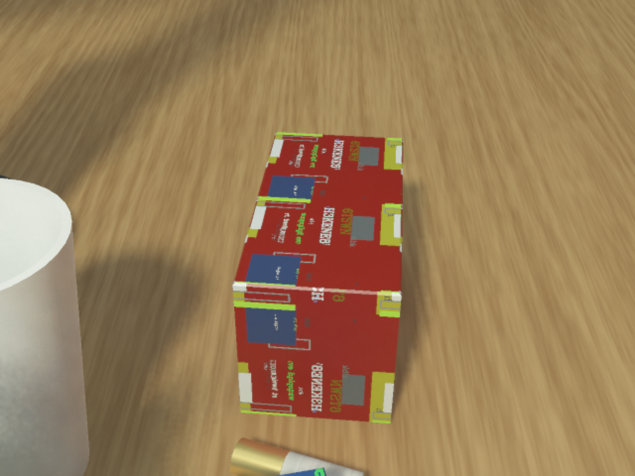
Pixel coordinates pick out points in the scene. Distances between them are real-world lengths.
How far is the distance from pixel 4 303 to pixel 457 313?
0.23 metres

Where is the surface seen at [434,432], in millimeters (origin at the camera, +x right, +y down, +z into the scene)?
(48, 80, 341)

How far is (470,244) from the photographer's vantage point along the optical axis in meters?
0.45

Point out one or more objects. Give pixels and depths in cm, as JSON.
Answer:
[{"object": "box", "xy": [322, 280], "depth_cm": 31.0}]

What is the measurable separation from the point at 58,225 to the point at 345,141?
6.31 inches

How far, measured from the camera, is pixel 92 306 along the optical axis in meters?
0.40

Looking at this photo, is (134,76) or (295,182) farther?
(134,76)

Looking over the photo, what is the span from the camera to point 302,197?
35.7 centimetres

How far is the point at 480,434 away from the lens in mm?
340

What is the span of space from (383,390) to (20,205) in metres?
0.15

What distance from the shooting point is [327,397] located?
33.8 centimetres

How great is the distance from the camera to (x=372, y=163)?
38.2 centimetres

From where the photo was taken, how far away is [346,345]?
12.63 inches

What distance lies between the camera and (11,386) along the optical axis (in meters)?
0.26

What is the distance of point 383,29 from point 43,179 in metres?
0.33

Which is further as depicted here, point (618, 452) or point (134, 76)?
point (134, 76)

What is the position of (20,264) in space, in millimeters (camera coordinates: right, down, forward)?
(-109, 10, 305)

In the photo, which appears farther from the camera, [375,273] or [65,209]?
[375,273]
